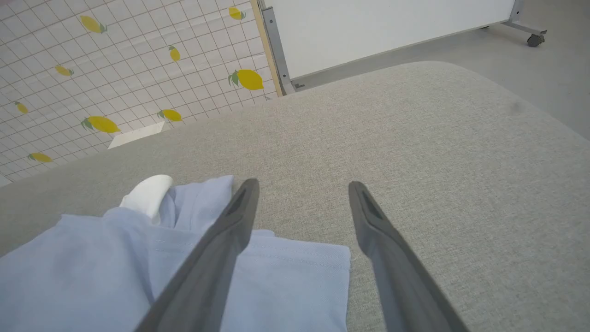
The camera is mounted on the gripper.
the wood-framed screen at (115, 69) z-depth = 67.2cm
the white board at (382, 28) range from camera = 88.9cm
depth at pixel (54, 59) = 61.6cm
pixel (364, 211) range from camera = 9.0cm
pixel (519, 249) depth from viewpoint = 16.5cm
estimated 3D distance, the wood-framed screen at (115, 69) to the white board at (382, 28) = 95.8cm
